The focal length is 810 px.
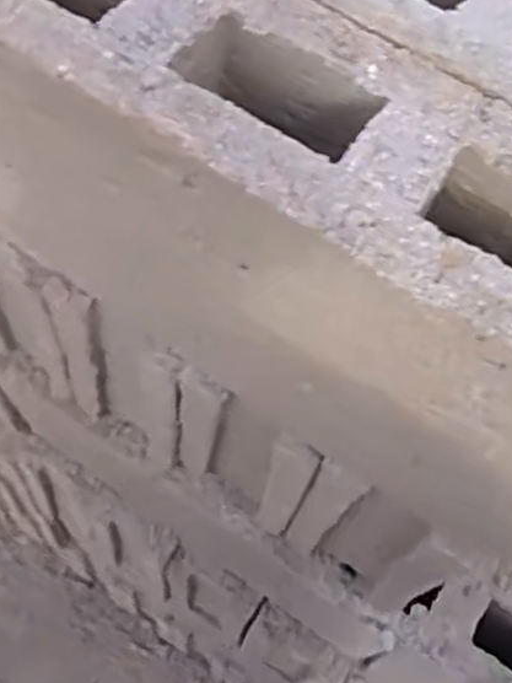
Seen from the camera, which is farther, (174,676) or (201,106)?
(174,676)

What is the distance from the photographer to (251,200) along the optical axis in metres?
0.297

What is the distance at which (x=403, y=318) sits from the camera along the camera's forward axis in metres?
0.297

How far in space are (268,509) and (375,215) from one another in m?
0.351

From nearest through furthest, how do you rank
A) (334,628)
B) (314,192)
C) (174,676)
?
1. (314,192)
2. (334,628)
3. (174,676)

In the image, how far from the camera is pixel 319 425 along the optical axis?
17.56 inches

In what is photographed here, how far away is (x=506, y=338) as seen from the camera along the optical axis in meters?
0.273

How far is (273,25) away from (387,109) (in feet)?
0.208

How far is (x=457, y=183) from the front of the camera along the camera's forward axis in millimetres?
335

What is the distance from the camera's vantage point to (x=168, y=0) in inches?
12.80

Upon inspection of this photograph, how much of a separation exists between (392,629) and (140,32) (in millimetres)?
483

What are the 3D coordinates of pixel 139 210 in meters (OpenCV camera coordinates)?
(-0.053, -0.060, 0.369)

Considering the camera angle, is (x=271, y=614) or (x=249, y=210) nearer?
(x=249, y=210)

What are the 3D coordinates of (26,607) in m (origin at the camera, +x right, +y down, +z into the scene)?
(-0.365, 0.416, 1.420)

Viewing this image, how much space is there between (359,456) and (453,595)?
0.827 ft

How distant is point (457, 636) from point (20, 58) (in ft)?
1.694

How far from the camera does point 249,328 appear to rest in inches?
15.69

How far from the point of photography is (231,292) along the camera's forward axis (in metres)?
0.378

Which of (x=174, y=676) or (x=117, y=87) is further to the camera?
(x=174, y=676)

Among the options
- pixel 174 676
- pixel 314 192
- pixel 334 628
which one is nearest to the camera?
pixel 314 192

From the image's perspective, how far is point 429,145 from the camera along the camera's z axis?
0.304 metres

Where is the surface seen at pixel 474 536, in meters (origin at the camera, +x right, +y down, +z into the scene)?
(0.112, 0.097, 0.429)

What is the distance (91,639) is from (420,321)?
1251 mm
